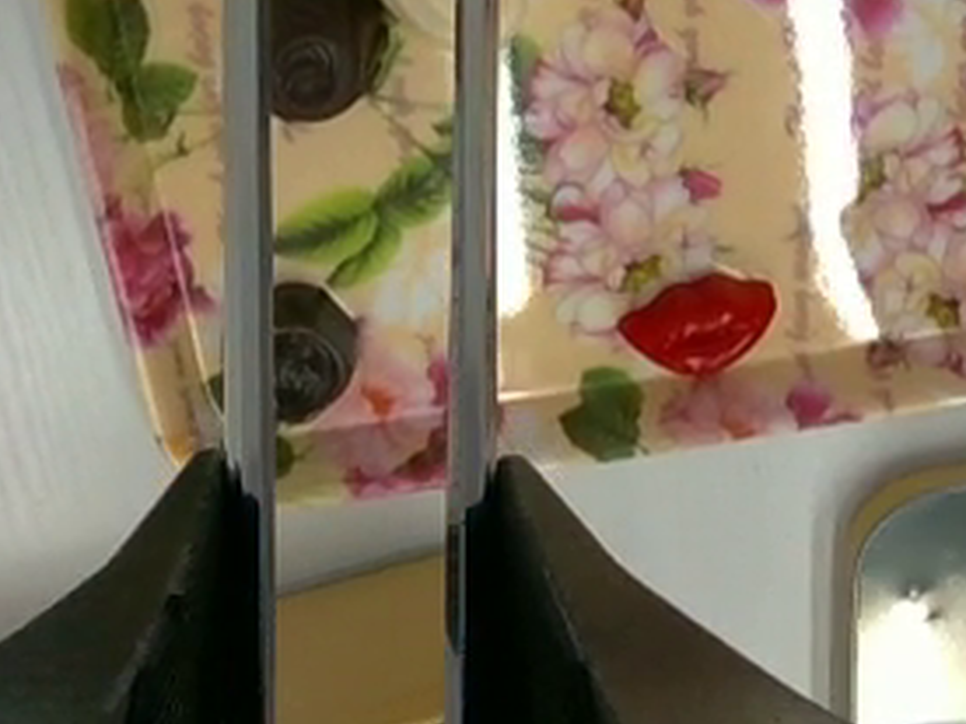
<question>If the left and right halves of the photo were swapped, would the red sweet at x=698, y=320 end up in the left half?</question>
<answer>Yes.</answer>
<question>Does the red sweet at x=698, y=320 appear somewhere other than left of the photo's centre?</question>
<answer>Yes.</answer>
